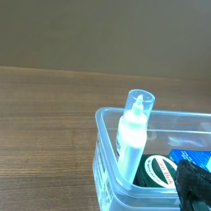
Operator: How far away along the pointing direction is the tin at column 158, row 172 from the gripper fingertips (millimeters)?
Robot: 138 millimeters
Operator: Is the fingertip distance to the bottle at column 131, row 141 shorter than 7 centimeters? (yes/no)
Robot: No
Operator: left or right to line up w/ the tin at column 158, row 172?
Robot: Right
